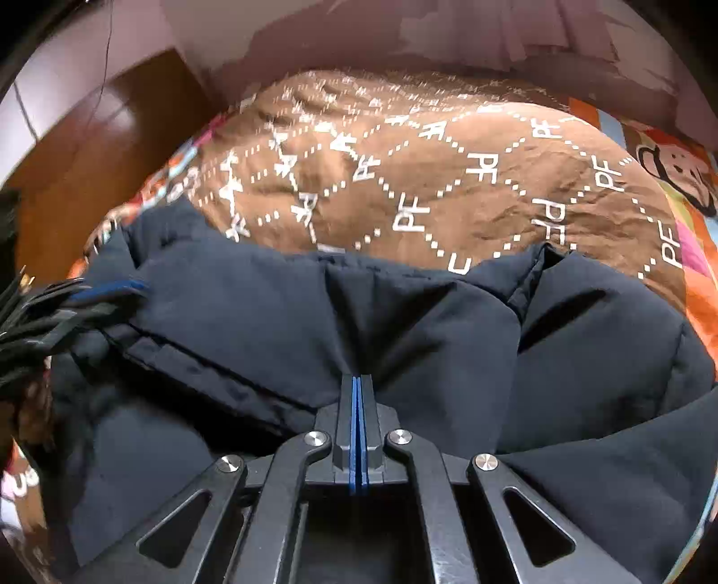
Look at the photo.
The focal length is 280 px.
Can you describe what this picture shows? A gripper with two dark jaws is in front of a dark garment lying on a bed-like surface, with a brown patterned fabric behind it and another dark gripper-like device at the left edge.
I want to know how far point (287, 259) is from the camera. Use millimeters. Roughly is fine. 145 mm
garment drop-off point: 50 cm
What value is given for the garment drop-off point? The garment drop-off point is given as 50 cm.
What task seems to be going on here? It looks like a dark piece of clothing is being handled, perhaps to fold or arrange it.
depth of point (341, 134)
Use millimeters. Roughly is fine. 276 mm
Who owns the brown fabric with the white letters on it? Can't tell from the photo.
